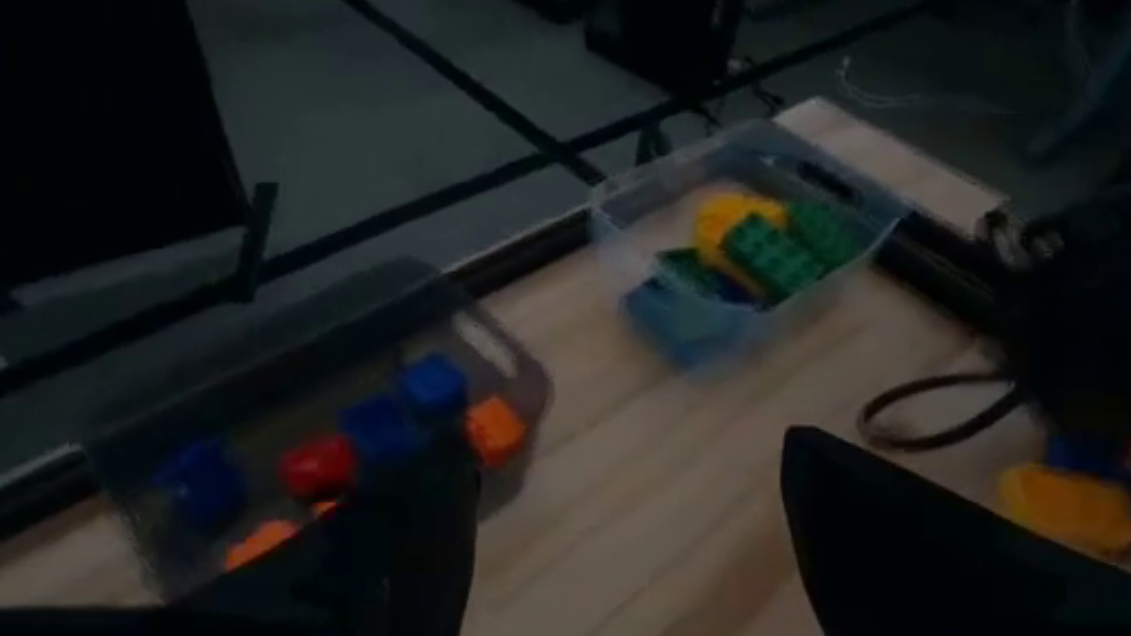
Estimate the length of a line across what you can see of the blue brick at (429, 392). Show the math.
Real size: about 3.4 cm
Endpoints: (414, 408), (455, 367)
Apparent size = sqrt((455 - 414)^2 + (408 - 367)^2) = 58 px
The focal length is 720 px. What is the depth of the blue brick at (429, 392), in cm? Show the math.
Depth = focal length * real size / apparent size = 720 * 3.4 / 58 = 42.2 cm
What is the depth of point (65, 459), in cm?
38.3
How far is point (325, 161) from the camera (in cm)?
197.4
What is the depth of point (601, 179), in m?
2.02
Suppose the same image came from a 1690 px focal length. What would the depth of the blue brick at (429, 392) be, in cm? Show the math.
Depth = focal length * real size / apparent size = 1690 * 3.4 / 58 = 99.1 cm
